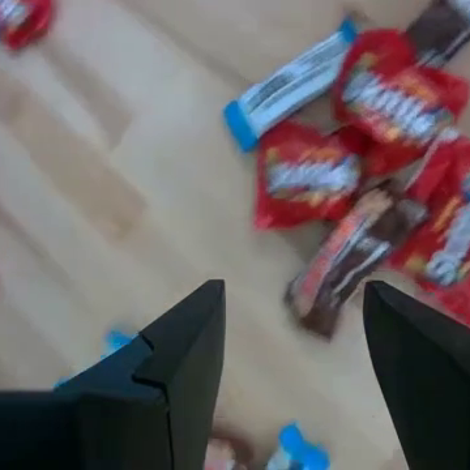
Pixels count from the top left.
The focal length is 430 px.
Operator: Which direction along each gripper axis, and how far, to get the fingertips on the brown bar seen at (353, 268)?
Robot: Right by 0.036 metres; down by 0.042 metres; forward by 0.109 metres.
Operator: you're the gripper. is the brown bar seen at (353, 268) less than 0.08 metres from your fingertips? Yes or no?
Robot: No.
